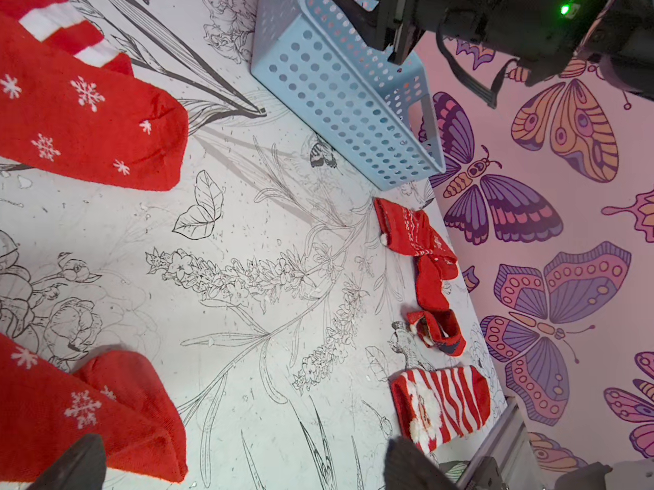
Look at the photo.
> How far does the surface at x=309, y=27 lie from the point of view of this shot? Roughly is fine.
around 13 inches
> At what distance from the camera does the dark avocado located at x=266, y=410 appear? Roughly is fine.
I don't see a dark avocado.
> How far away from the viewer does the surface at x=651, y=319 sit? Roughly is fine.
around 24 inches
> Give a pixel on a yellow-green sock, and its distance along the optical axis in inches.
I don't see any yellow-green sock in this image.
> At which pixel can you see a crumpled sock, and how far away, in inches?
x=435, y=332, 18 inches
